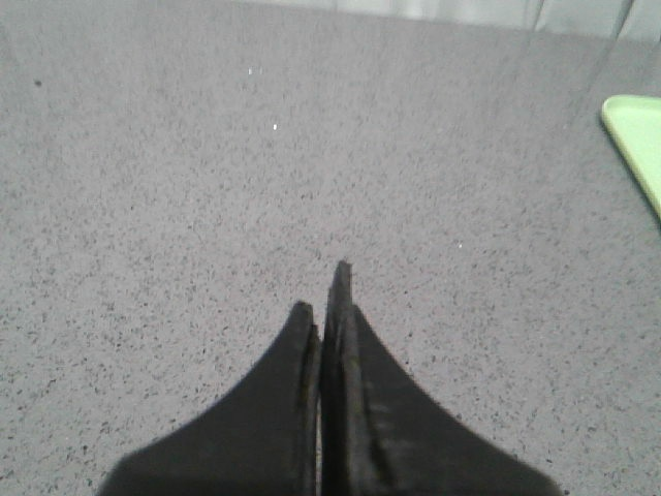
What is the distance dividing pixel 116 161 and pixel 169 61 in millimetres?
176

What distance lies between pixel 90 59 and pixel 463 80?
397 mm

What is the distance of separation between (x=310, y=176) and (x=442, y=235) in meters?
0.118

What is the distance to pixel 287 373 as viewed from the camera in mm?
87

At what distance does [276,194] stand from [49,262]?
163 millimetres

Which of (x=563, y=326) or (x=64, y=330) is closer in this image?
(x=64, y=330)

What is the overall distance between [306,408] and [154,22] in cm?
62.5

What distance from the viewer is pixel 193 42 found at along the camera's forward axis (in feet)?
1.892

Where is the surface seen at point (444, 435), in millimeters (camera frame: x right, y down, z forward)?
(15, 29, 70)

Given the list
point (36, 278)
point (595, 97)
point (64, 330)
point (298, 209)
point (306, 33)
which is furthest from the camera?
point (306, 33)

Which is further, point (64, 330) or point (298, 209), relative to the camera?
point (298, 209)

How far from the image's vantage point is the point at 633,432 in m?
0.277

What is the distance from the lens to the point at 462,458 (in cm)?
6.4

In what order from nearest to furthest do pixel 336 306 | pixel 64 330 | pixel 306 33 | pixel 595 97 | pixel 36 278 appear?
pixel 336 306
pixel 64 330
pixel 36 278
pixel 595 97
pixel 306 33

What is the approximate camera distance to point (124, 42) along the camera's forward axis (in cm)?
56.5

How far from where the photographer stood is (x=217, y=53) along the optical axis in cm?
56.2

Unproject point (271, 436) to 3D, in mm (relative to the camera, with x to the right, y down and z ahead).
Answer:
(-8, 27, 66)

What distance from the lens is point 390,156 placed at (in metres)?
0.446

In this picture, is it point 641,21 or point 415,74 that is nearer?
point 415,74

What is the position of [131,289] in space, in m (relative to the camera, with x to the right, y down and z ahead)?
(-0.126, 0.041, 0.322)

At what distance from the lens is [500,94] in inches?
21.22

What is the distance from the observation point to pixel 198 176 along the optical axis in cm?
40.8

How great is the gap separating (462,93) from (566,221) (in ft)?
0.651
